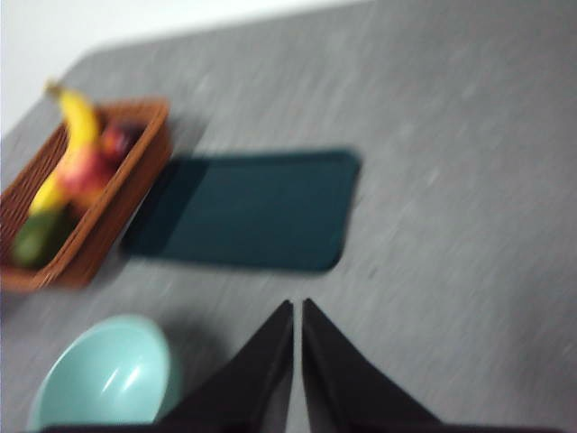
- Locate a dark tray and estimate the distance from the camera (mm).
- (x=244, y=221), 442 millimeters
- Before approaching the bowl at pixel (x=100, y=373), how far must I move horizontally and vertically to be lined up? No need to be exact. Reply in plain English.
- Pointing the fingers straight at the bowl at pixel (x=100, y=373) calls for a shift of 173 millimeters left and 189 millimeters down.
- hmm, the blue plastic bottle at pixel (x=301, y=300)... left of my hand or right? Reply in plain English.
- I can't answer that: there isn't a blue plastic bottle in the photo.
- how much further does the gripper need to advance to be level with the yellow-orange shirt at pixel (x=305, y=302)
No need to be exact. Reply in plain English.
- I can't find the yellow-orange shirt in this picture.
